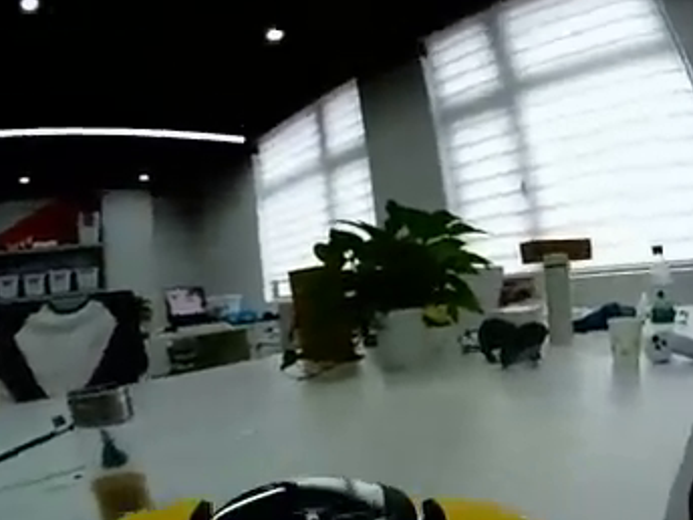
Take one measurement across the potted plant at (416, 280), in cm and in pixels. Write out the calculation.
Physical size: about 29.9 cm
Edges: (385, 220), (448, 340)
Size in the image = sqrt((448 - 385)^2 + (340 - 220)^2) = 136 px
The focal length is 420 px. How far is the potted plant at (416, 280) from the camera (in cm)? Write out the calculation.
Distance = focal length * physical size / size in the image = 420 * 29.9 / 136 = 92.3 cm
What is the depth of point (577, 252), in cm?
152.9
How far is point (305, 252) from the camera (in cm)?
391.8
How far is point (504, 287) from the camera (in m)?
1.612
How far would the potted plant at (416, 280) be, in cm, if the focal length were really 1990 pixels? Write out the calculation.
Distance = focal length * physical size / size in the image = 1990 * 29.9 / 136 = 437.5 cm
